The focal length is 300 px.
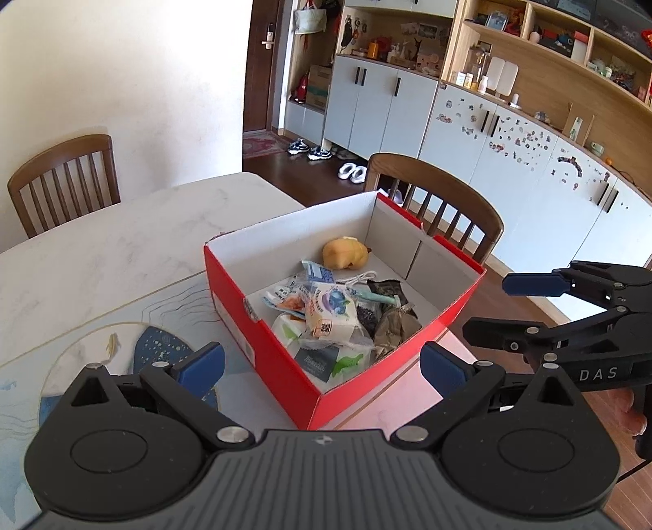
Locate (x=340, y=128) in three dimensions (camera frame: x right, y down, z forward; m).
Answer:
(0.142, -1.209, 2.390)

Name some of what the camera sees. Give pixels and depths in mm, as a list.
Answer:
- marble table (122, 245): 445 mm
- printed placemat (155, 347): 327 mm

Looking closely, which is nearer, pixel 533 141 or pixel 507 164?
pixel 533 141

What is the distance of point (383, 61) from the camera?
2005 mm

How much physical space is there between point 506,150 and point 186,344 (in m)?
1.81

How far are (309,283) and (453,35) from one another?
1.92 m

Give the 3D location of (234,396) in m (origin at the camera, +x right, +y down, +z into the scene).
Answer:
(-0.096, 0.136, 0.304)

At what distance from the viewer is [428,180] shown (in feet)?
2.67

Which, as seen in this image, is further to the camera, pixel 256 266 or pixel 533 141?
pixel 533 141

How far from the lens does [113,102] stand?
0.80 meters

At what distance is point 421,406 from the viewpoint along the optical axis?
322 mm

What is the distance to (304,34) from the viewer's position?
2.28m

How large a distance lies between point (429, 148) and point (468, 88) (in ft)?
1.72

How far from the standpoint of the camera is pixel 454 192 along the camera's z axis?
0.77m

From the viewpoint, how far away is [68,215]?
2.832 feet

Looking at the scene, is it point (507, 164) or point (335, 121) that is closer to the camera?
point (507, 164)

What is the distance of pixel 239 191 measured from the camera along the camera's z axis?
0.61 m

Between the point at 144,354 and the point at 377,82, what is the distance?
7.427 ft
